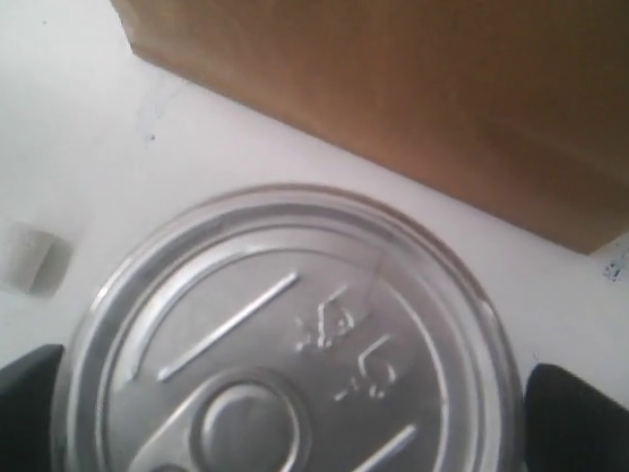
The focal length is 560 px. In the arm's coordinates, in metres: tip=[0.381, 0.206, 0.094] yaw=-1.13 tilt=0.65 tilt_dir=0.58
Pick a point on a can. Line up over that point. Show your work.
Can: pixel (289, 372)
Where the gripper would land: (301, 396)
Offset right in the image ~ 0.000 m
Offset up in the image ~ 0.003 m
Image right, in the arm's axes = (cos(yaw), sin(yaw)) = (cos(-1.13), sin(-1.13)) = (0.427, -0.904)
Image up, in the arm's axes = (-sin(yaw), cos(yaw)) = (0.904, 0.427)
Move = offset right * image right + offset up * image up = 0.000 * (0.427, -0.904) + 0.003 * (0.904, 0.427) = (0.003, 0.001) m
Goal = tip + move = (0.381, 0.206) + (0.003, 0.001) = (0.384, 0.207) m
Length of the move = sqrt(0.003**2 + 0.001**2) = 0.003 m
Lined up to begin with (within 0.02 m)? 0.003 < 0.02, so yes
